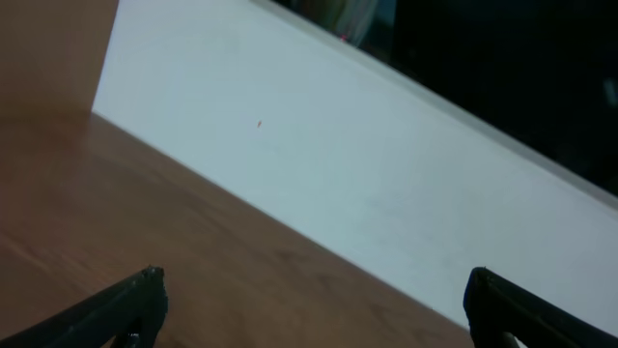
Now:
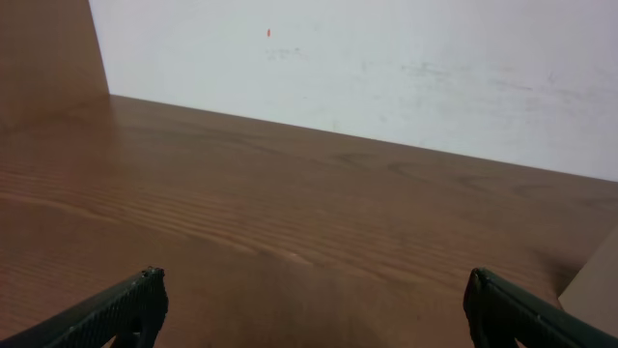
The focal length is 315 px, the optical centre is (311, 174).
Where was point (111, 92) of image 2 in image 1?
[93, 109]
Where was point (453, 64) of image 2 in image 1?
[398, 208]
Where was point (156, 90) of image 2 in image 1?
[139, 126]
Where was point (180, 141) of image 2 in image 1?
[141, 190]
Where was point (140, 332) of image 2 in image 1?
on the gripper
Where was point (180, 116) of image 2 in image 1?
[150, 160]
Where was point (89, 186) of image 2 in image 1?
[35, 217]
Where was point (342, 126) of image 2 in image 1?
[293, 221]
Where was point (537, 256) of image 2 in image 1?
out of view
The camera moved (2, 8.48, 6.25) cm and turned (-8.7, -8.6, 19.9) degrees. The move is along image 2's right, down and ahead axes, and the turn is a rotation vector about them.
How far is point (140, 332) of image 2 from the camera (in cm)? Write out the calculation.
In image 1: it moves with the camera, so can't triangulate
Depth by eye ≈ 8.3 cm
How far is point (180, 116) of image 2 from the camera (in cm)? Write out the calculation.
In image 1: (150, 160)
Lens distortion: small
With the camera's turn undone = (150, 160) rotated by (8.7, 8.6, -19.9) degrees = (201, 160)
Disparity in y = 160 − 116 = 44 px
Pixels from centre = 160 − 174 = -14 px
Depth = (focal length × move down − pixels from centre × move ahead) ÷ disparity = (315 × 8.48 − (-14) × 6.25) ÷ 44 = (2671.2 − (-87.5)) ÷ 44 = 2758.7 ÷ 44 = 62.7 cm
